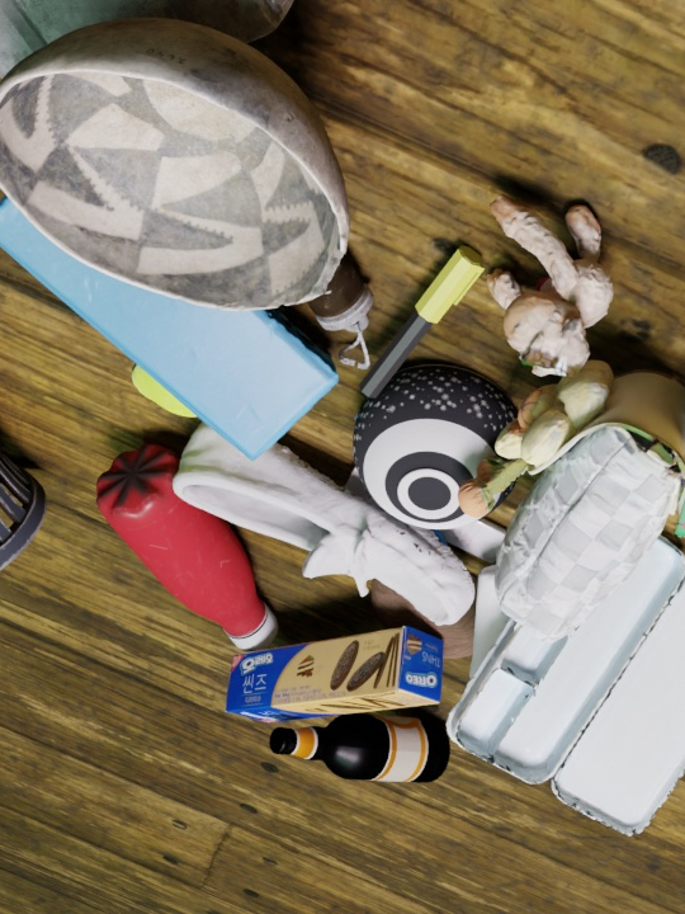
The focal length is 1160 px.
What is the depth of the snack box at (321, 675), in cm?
98.8
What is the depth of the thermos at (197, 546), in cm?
97.4
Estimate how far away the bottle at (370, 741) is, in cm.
105.2
